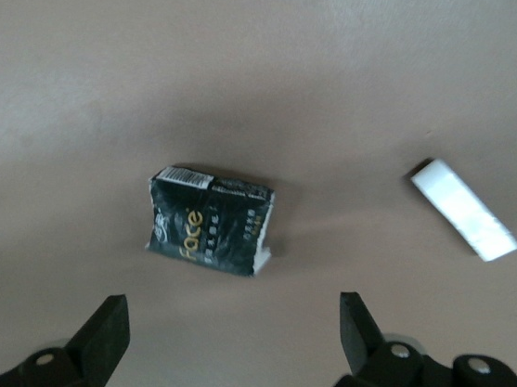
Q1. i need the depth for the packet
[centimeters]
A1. Around 20.9 centimetres.

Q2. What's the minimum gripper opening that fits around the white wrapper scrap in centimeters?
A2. Around 2.0 centimetres.

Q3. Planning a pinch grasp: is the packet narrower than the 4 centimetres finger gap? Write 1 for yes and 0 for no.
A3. 0

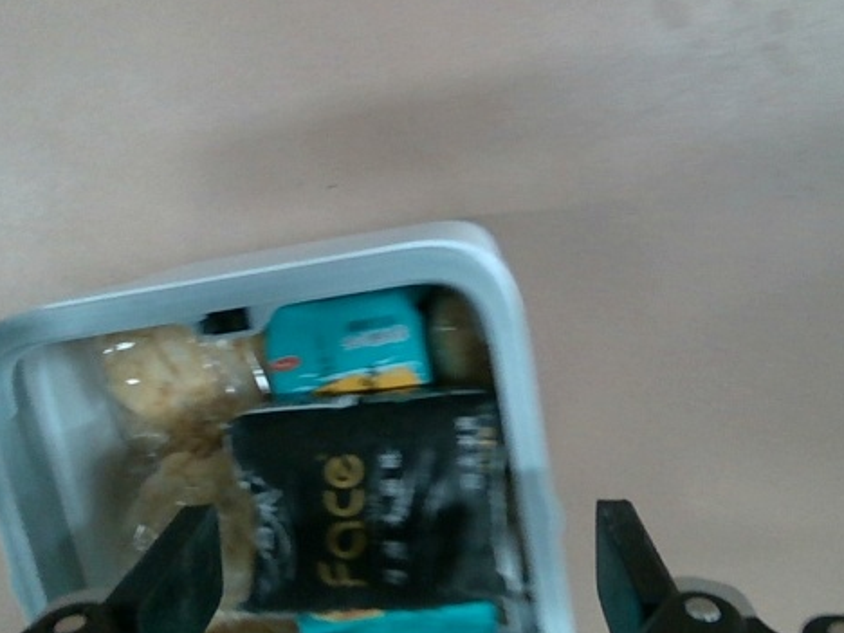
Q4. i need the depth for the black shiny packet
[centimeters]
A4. Around 18.9 centimetres.

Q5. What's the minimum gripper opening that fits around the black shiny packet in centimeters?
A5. Around 7.0 centimetres.

